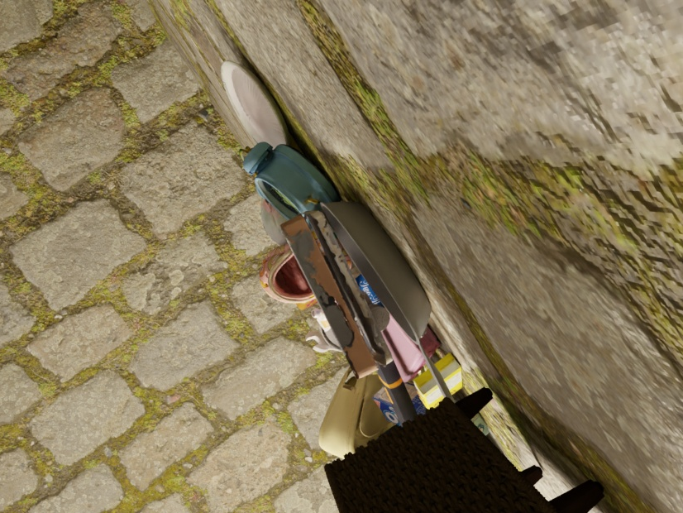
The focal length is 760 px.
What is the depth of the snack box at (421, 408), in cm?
120.6
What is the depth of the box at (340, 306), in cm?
95.0
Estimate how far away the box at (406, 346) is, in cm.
111.0
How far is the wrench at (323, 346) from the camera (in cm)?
148.0
